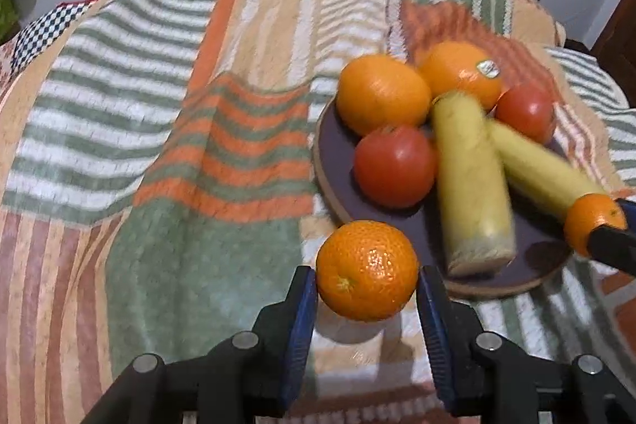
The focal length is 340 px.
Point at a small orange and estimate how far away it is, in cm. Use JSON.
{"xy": [366, 265], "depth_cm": 10.9}
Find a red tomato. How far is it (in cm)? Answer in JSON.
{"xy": [394, 162], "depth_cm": 17.4}
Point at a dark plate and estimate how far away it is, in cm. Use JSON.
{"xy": [543, 250], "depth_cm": 18.8}
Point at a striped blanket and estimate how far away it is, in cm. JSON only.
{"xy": [139, 199], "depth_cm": 15.8}
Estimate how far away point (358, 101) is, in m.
0.20
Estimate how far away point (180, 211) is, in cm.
15.9
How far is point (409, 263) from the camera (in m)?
0.12
